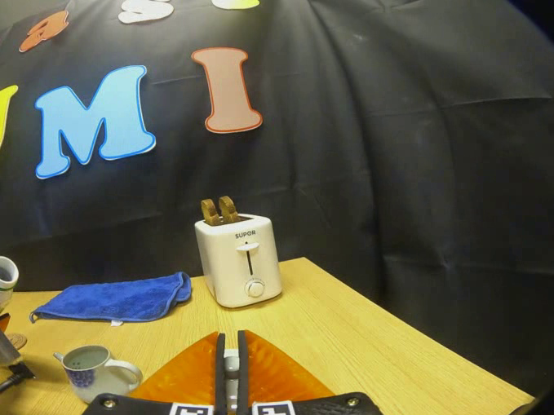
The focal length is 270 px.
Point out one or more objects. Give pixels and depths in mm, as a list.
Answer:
- blue cloth (116, 299): 408 mm

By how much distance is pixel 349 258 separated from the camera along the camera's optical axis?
665mm

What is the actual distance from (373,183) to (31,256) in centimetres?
95.3

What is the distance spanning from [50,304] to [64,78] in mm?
731

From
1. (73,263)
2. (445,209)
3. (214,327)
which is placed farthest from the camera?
(73,263)

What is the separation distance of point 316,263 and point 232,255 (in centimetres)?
37.0

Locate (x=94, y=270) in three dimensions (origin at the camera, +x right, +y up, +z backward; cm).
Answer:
(-48.1, -18.9, -55.0)

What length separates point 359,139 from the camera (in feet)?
2.079

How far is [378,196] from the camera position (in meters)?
0.605

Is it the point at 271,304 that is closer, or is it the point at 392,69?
the point at 271,304

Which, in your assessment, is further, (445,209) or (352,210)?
(352,210)

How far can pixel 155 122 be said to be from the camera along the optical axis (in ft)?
1.953

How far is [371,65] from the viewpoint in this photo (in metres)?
0.571

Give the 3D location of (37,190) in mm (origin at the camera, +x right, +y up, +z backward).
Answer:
(-637, 68, -481)

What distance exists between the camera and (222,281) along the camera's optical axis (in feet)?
1.388

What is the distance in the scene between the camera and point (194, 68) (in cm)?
63.2

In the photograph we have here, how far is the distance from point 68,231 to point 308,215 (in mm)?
667

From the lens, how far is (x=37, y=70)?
1.465 feet
